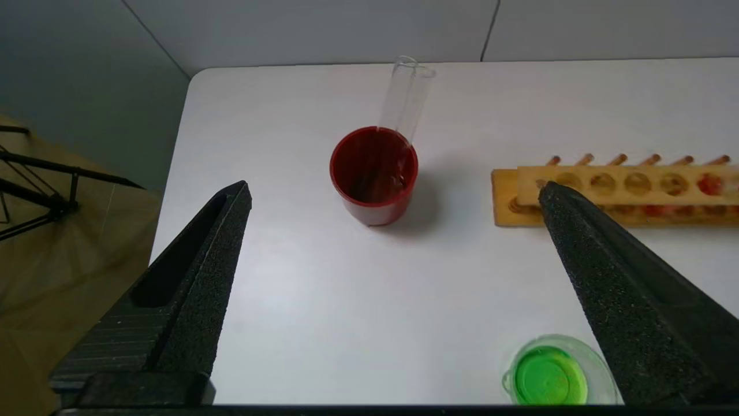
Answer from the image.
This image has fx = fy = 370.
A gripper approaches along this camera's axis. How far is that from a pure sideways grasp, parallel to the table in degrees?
71
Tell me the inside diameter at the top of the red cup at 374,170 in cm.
7.7
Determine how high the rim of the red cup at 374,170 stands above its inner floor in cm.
9.0
